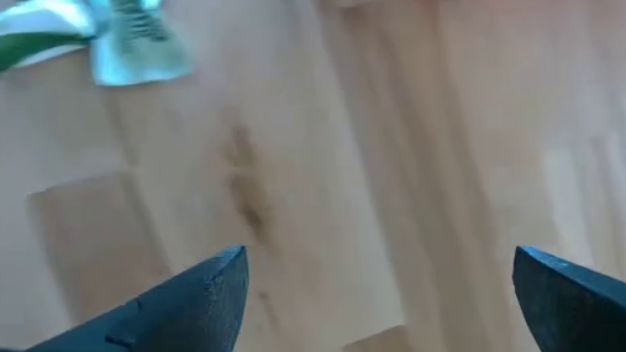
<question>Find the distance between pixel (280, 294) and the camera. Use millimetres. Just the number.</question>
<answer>172</answer>
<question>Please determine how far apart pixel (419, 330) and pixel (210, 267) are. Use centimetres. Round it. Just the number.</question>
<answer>12</answer>
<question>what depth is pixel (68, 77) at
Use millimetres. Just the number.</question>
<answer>165</answer>
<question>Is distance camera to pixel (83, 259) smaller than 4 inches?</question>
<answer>no</answer>
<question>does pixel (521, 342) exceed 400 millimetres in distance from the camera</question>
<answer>no</answer>
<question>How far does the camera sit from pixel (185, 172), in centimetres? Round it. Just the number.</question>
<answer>17</answer>
